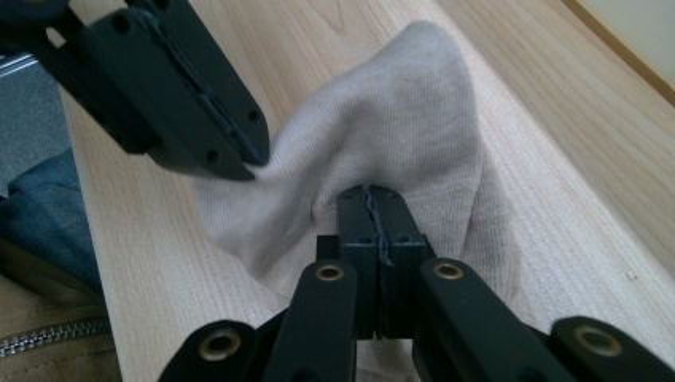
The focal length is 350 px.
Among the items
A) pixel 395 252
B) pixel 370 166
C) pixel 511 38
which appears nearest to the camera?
pixel 395 252

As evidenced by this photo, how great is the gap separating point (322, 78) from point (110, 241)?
0.336 ft

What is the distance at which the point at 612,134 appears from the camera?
0.123m

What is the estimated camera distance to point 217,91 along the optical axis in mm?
70

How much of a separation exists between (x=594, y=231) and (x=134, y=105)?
0.440 feet

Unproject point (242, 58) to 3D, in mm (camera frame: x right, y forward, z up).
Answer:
(-41, 151, 58)

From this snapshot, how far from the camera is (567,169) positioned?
120mm

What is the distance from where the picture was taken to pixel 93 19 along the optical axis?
0.166 meters

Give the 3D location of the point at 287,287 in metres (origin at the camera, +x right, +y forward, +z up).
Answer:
(-0.015, 0.104, -0.029)

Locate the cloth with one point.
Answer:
[406,102]

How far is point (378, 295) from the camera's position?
0.069 m

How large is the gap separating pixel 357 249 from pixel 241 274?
67 millimetres

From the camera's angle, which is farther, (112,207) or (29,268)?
(29,268)

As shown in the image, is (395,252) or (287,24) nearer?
(395,252)

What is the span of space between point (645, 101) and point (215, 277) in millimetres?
168

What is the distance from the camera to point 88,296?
0.192 meters

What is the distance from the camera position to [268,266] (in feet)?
0.332

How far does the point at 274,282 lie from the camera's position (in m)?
0.104
